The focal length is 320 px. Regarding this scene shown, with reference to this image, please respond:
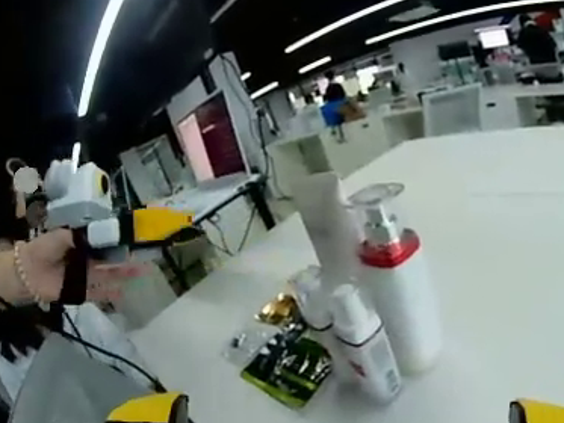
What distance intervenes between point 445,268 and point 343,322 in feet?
0.761

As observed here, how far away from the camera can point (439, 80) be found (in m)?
4.856

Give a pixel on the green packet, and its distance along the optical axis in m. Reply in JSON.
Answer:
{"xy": [291, 364], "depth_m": 0.314}

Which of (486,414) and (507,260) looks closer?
(486,414)

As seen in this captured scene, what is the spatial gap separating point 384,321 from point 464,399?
9.8 centimetres

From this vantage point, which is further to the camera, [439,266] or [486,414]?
[439,266]

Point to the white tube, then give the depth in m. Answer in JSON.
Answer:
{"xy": [328, 228], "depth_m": 0.240}

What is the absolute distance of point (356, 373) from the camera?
0.720ft

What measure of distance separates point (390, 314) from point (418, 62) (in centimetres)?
592.8

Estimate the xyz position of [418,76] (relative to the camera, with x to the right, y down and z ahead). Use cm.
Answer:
(232.0, -251.9, 497.8)

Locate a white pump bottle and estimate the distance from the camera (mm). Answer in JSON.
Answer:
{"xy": [395, 278], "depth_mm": 207}

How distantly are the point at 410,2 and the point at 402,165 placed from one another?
5.240m

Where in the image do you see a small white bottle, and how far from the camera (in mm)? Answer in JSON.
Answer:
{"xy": [365, 342], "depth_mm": 200}

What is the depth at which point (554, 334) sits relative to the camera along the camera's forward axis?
0.191m

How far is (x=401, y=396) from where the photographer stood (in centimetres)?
22.2

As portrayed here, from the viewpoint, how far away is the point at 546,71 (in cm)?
225.4

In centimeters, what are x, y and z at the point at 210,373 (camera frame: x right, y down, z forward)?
(-9.7, 20.2, 36.0)

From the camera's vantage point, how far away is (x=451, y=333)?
26.1 cm

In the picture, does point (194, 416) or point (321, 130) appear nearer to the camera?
point (194, 416)

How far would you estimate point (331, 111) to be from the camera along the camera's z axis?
10.896 feet

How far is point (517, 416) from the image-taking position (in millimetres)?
62
